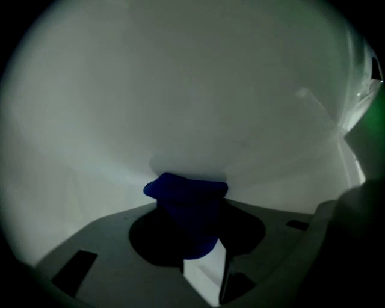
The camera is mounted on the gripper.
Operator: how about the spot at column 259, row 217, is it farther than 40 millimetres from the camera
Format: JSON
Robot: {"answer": true}
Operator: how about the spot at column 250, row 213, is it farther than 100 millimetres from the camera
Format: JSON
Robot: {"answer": false}
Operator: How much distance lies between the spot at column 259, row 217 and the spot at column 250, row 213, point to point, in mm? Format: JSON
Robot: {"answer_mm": 8}
